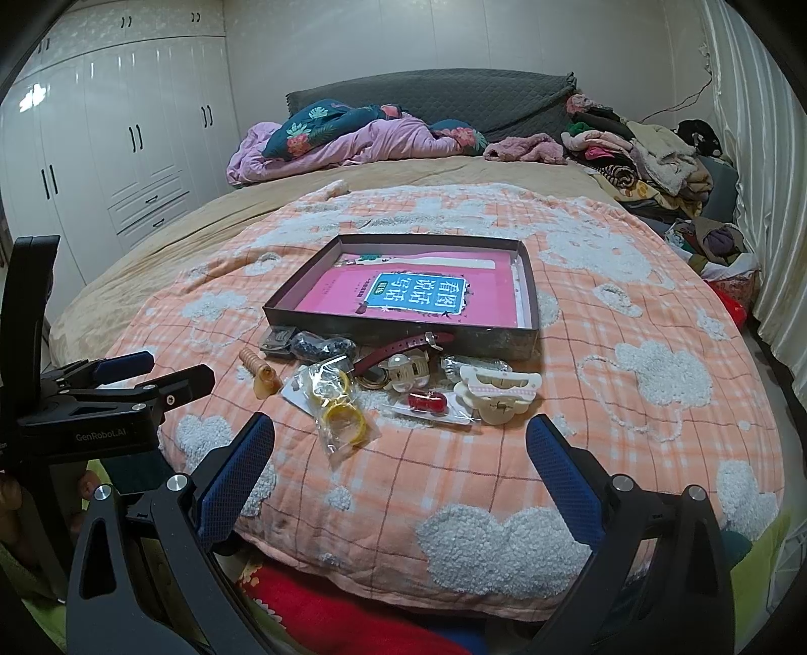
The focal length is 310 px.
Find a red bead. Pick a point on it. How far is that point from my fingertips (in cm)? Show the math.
Where the fingertips would meet: pixel (403, 416), depth ≈ 12.9 cm
Red bead: pixel (427, 401), depth ≈ 25.9 cm
Ahead = object depth − fingertip depth = 25.9 − 12.9 = 13.0 cm
Right of the fingertips ≈ 2.1 cm
Down from the fingertips ≈ 2.3 cm
Straight-line distance = √(ahead² + right² + down²) = √(13.0² + 2.1² + 2.3²) = 13.4 cm
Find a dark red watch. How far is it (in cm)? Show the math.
Pixel: (435, 339)
Opposite edges: (353, 366), (452, 334)
Size in the image = √((452 − 353)² + (366 − 334)²) = 104 px
Physical size ≈ 9.9 cm
Depth = focal length × physical size ÷ size in the image = 310 × 9.9 ÷ 104 = 29.5 cm
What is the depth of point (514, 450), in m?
0.223
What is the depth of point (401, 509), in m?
0.206
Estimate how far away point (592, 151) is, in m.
1.222
